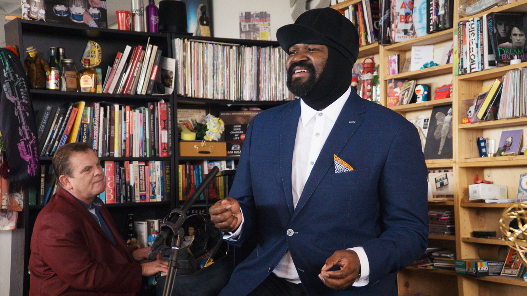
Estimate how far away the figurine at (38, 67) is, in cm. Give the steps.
Edges: (33, 46), (33, 88)
Actual size ~ 25.9 cm
Size in pixels = 88 - 46 = 42 px
Focal length ~ 460 px
Distance from the camera = focal length * actual size / size in pixels = 460 * 25.9 / 42 = 283.7 cm
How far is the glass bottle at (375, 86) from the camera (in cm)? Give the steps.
Edges: (375, 65), (375, 102)
Actual size ~ 28.0 cm
Size in pixels = 102 - 65 = 37 px
Distance from the camera = focal length * actual size / size in pixels = 460 * 28.0 / 37 = 348.1 cm
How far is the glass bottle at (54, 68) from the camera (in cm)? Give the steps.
Edges: (53, 46), (53, 89)
Actual size ~ 26.6 cm
Size in pixels = 89 - 46 = 43 px
Distance from the camera = focal length * actual size / size in pixels = 460 * 26.6 / 43 = 284.6 cm
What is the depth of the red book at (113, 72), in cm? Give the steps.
Edges: (120, 52), (103, 92)
Actual size ~ 29.6 cm
Size in pixels = sqrt((120 - 103)**2 + (92 - 52)**2) = 43 px
Distance from the camera = focal length * actual size / size in pixels = 460 * 29.6 / 43 = 316.7 cm
